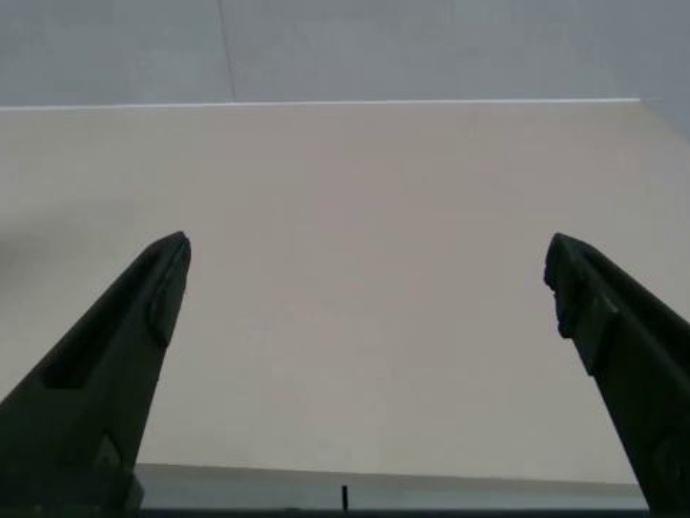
- quick q: point <200, 351> farther from cam than point <174, 269>?
- Yes.
- Farther one, point <548, 419> or point <427, 320>? Tell me briefly.
- Between point <548, 419> and point <427, 320>, the more distant from the lens is point <427, 320>.
- What's the camera depth reading for point <672, 154>? Tell me briefly.
- From the viewpoint of this photo, point <672, 154> is 527 mm away.
- Estimate depth: point <663, 111>. Tell me briefly.
- The depth of point <663, 111> is 734 mm.
- Guess how far point <128, 241> is from the lens. Tell me briefly.
- Along the camera's viewing axis, point <128, 241> is 429 mm out.
